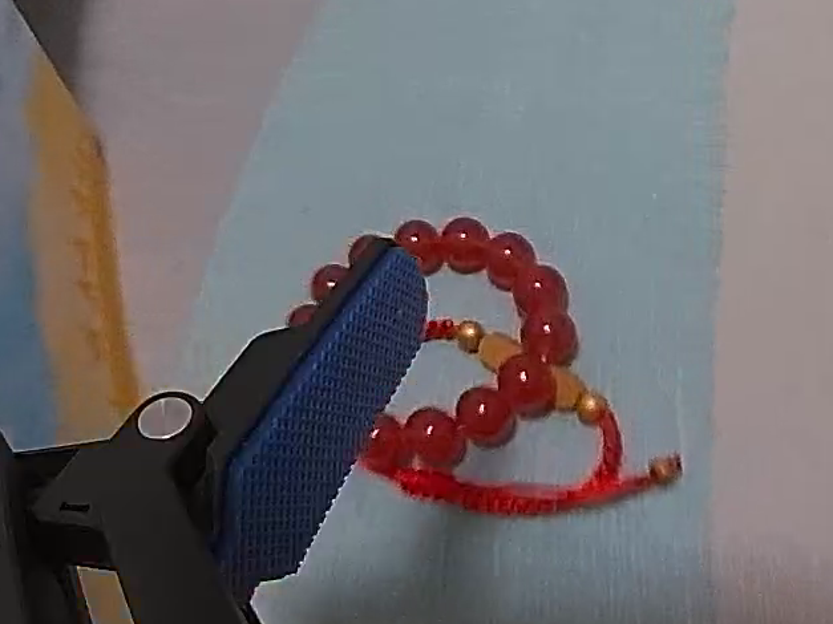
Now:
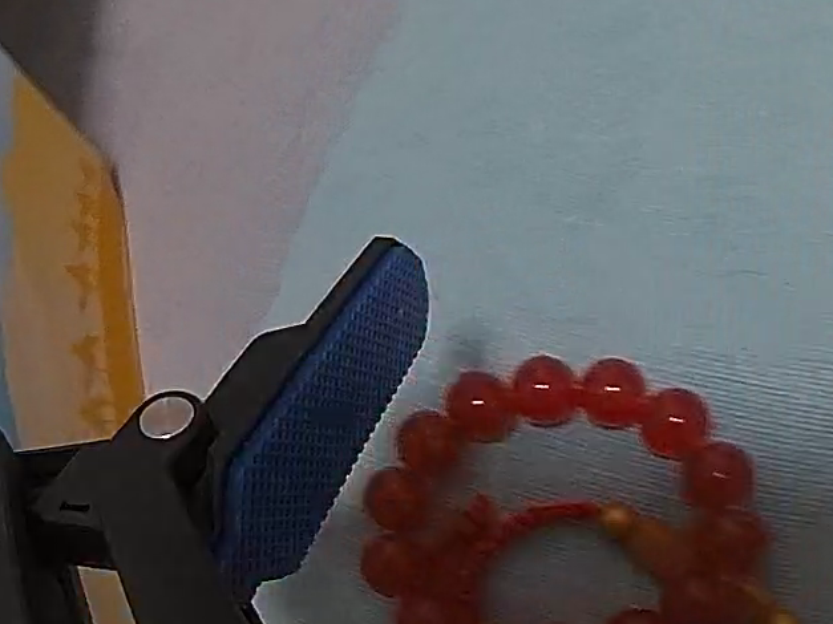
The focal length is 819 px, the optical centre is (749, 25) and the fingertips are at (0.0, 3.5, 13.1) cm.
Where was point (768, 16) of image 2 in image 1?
[584, 0]
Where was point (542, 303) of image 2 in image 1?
[419, 194]
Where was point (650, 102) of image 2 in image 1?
[497, 61]
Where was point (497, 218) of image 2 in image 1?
[388, 143]
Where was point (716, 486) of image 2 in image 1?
[538, 298]
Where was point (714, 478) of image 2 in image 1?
[535, 291]
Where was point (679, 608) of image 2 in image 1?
[514, 392]
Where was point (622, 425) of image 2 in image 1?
[472, 265]
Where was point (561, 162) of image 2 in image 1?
[434, 104]
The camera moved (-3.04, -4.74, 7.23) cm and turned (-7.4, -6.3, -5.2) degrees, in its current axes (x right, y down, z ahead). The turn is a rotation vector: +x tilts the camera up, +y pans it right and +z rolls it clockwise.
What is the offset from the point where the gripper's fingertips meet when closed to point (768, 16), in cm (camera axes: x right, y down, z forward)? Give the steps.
Same point in image 1: (584, 0)
Lens distortion: small
Without the rotation = (584, 0) rotated by (7.4, 6.3, 5.2) degrees = (682, -116)
Disparity in y = -116 - 16 = -132 px
Pixels from centre = -116 - 25 = -141 px
Depth = (focal length * move down - pixels from centre * move ahead) / disparity = (819 * (-4.74) - (-141) * 7.23) / (-132) = (-3882.06 - (-1019.43)) / (-132) = -2862.63 / (-132) = 21.7 cm
Right of the camera = (x - centre x) * depth / focal length = (768 - 749) * 21.7 / 819 = 0.5 cm
Down from the camera = (y - centre y) * depth / focal length = (16 - 25) * 21.7 / 819 = -0.2 cm
Offset = (right, down, depth) - fingertips = (0.5, -0.2, 21.7) - (0.0, 3.5, 13.1) = (0.5, -3.7, 8.6) cm
Is that point where the fingertips would close? no
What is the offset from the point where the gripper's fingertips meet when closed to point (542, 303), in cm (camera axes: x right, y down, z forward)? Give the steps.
Same point in image 1: (419, 194)
Lens distortion: noticeable, but triangulation still works here
Without the rotation = (419, 194) rotated by (7.4, 6.3, 5.2) degrees = (515, 57)
Disparity in y = 57 - 303 = -246 px
Pixels from centre = 57 - 25 = 32 px
Depth = (focal length * move down - pixels from centre * move ahead) / disparity = (819 * (-4.74) - 32 * 7.23) / (-246) = (-3882.06 - 231.36) / (-246) = -4113.42 / (-246) = 16.7 cm
Right of the camera: about -4.5 cm
Down from the camera: about 6.1 cm
Offset = (right, down, depth) - fingertips = (-4.5, 6.1, 16.7) - (0.0, 3.5, 13.1) = (-4.5, 2.6, 3.6) cm
Is that point where the fingertips would close? no
